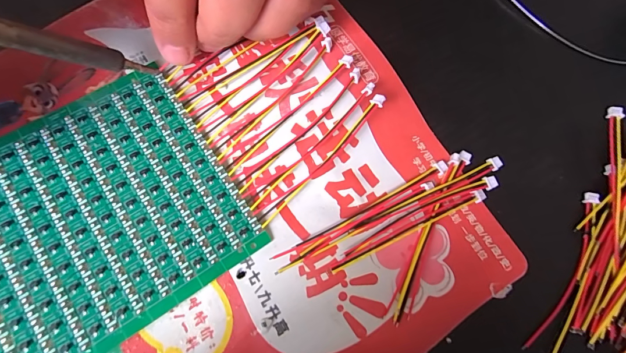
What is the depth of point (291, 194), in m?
0.134
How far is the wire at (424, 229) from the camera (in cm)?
13.3
